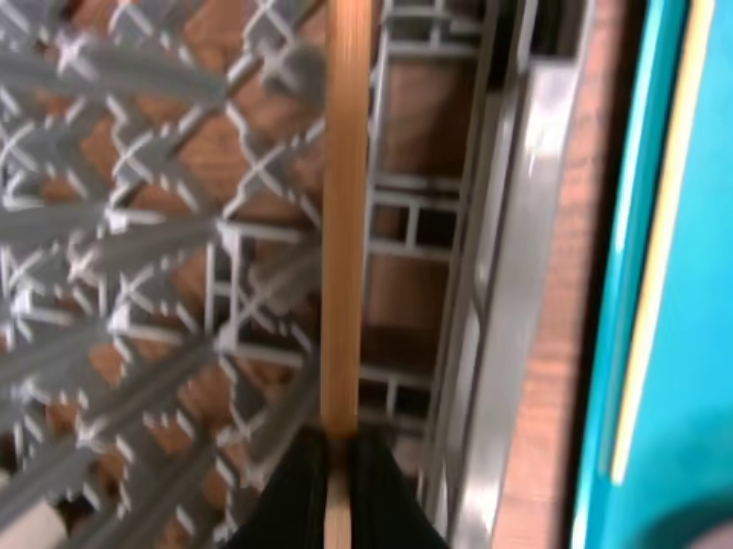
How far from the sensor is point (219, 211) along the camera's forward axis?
0.656 feet

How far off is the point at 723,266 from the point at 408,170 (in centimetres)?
11.9

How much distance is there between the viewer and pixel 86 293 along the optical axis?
0.217 m

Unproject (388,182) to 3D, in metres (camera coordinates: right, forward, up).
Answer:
(0.008, 0.185, 0.034)

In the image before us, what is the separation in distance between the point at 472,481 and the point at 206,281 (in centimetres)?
14.1

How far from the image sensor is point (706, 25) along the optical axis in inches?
6.59

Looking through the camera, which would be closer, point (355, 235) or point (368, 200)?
point (355, 235)

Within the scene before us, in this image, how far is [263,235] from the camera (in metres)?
0.198

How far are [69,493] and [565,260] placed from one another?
9.94 inches

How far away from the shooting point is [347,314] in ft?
0.270

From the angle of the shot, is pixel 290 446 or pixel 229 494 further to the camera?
pixel 229 494

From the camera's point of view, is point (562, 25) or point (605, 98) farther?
point (605, 98)

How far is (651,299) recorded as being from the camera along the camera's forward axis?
189mm

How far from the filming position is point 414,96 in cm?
18.3

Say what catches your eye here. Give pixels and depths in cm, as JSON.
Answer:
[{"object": "wooden chopstick", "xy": [345, 229], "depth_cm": 7.7}]

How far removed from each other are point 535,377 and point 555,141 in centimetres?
13.8

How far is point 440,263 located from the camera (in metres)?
0.196

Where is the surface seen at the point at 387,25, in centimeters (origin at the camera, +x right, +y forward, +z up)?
(0.7, 17.3, 8.7)
